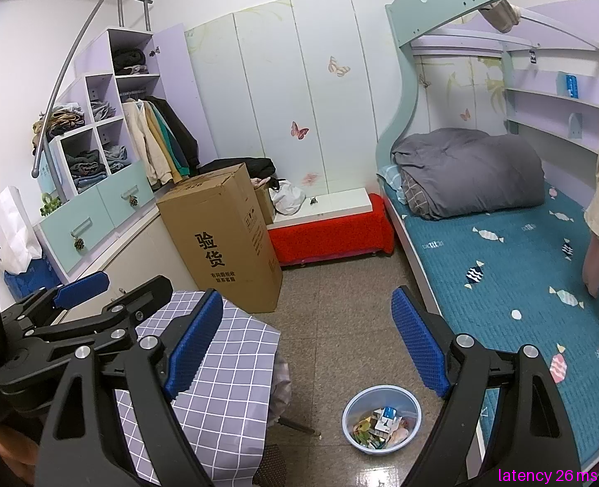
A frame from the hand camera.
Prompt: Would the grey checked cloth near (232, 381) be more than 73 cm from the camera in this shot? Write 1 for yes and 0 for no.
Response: 0

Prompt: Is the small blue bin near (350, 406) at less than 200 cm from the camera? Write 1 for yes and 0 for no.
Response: 1

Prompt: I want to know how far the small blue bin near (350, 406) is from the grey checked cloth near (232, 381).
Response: The distance is about 47.5 cm.

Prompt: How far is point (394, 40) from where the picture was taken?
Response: Close to 115.8 cm.

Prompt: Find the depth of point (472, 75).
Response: Estimated at 116.8 cm.

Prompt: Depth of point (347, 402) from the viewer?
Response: Roughly 91.5 cm from the viewpoint.

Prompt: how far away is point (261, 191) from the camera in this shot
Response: 152.5 cm.

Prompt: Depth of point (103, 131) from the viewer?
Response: Around 103.4 cm.

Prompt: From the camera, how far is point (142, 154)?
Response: 115.8 cm or so.

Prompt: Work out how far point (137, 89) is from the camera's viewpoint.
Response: Point (137, 89) sits about 129.4 cm away.

